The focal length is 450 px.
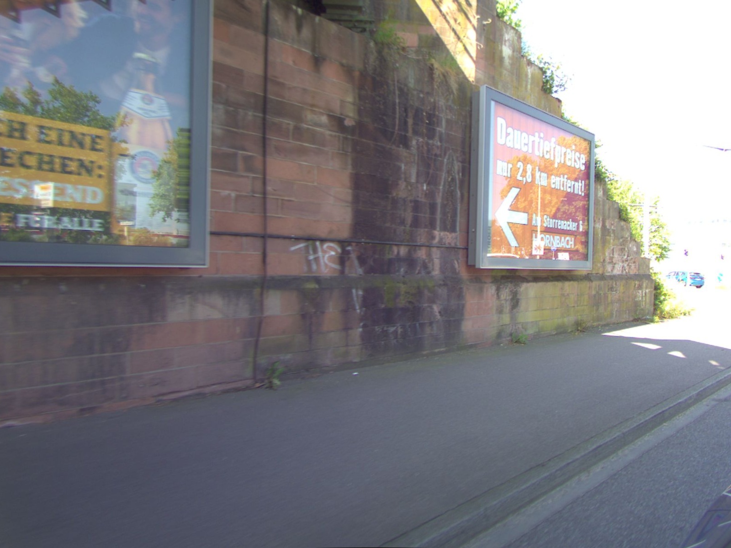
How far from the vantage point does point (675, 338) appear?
866cm

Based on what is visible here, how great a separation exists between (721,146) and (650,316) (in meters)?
28.3

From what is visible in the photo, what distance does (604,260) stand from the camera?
9.84 metres

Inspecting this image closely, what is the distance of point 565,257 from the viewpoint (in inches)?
2114

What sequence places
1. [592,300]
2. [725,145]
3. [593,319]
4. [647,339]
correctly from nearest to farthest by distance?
1. [647,339]
2. [593,319]
3. [592,300]
4. [725,145]

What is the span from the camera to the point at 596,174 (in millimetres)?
9918

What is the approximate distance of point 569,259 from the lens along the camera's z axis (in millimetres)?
53594

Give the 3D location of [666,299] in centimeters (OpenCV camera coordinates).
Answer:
(916, 71, 1244)

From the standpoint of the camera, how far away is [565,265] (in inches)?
2118

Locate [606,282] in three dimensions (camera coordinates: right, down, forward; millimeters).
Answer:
(6154, 199, 10334)

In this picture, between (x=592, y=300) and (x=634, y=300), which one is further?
(x=634, y=300)

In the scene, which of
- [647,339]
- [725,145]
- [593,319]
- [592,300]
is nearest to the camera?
[647,339]

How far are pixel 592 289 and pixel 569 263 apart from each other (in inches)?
1917

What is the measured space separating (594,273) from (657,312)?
3.73 meters

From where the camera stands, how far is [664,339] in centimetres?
861

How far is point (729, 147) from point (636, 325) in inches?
1224

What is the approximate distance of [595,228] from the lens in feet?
31.3

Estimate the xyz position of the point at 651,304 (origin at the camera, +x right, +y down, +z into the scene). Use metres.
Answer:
(8.11, 0.78, 11.59)

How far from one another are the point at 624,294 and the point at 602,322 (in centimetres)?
132

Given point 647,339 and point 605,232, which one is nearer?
point 647,339

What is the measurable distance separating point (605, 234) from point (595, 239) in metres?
0.53

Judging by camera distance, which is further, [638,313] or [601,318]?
[638,313]

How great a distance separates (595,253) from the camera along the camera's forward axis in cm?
1009
